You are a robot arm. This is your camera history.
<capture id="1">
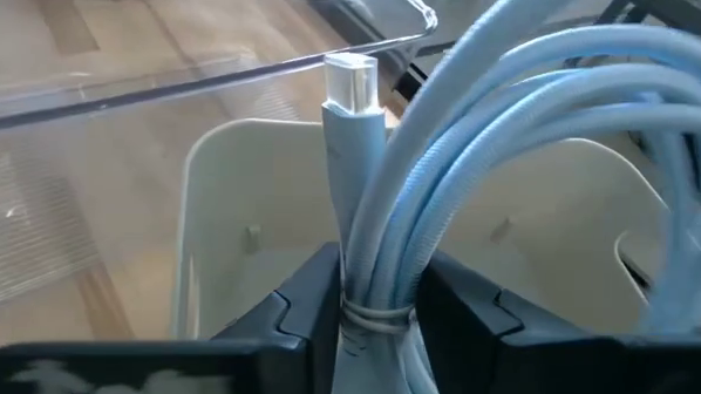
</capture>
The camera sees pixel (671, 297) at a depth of 0.113 m.
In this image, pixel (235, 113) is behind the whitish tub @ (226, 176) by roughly 0.102 m.
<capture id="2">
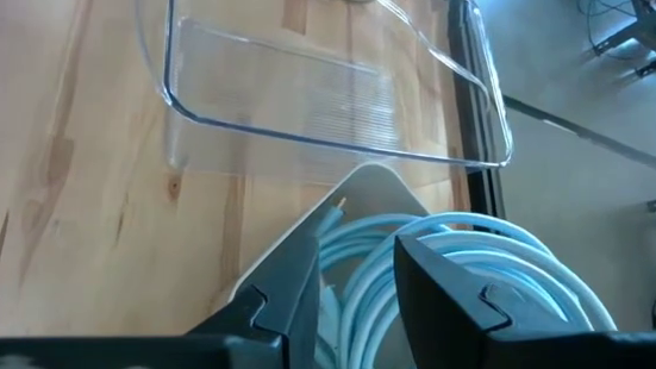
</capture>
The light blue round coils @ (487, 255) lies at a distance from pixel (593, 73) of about 3.025 m.
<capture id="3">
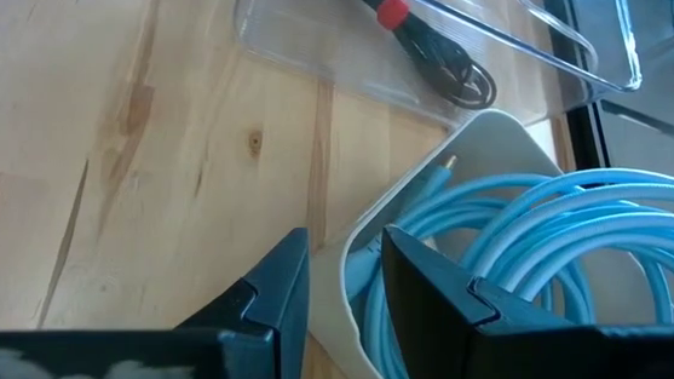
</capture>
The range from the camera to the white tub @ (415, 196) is 0.214 m.
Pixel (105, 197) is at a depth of 0.190 m.
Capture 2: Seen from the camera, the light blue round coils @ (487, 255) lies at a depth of 0.202 m.
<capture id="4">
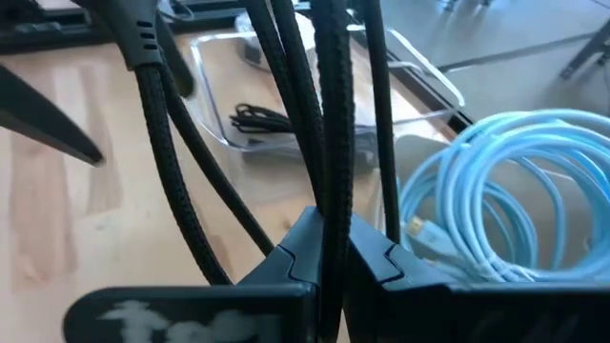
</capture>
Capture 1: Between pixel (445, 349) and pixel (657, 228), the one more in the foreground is pixel (445, 349).
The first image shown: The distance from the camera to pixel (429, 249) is 0.087 m.
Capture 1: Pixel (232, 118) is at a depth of 0.239 m.
